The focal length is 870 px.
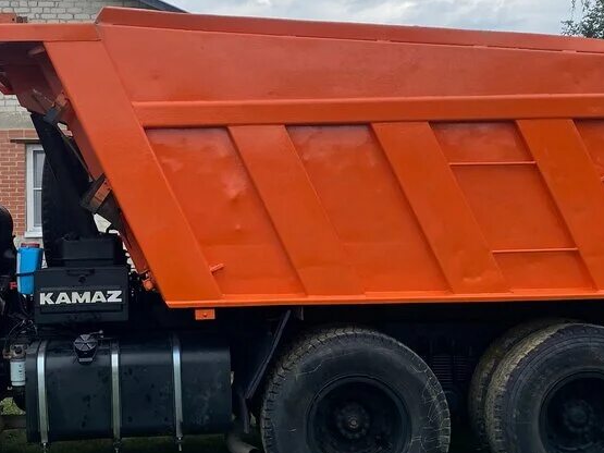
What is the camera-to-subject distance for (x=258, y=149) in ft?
16.1

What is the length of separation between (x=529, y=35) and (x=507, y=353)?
74.7 inches

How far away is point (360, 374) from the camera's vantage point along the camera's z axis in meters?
5.14

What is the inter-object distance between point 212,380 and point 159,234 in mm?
992

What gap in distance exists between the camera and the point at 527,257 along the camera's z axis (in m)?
5.27

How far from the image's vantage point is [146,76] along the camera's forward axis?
4.82 meters

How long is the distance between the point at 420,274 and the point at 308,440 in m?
1.16

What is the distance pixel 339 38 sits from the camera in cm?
500

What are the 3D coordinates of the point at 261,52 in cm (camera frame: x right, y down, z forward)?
(-23, -99, 493)

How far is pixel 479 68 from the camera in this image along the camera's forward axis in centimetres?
512

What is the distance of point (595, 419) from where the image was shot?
5572 mm

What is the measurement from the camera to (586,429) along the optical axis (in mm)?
5556

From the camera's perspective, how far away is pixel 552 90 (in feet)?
17.1

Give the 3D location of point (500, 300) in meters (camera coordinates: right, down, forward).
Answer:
(1.14, 0.42, 5.22)

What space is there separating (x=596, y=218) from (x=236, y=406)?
2.45 m

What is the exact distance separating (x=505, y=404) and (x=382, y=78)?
2034mm

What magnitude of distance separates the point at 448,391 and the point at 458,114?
178 cm

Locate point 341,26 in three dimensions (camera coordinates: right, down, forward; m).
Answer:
(0.22, -1.15, 5.02)
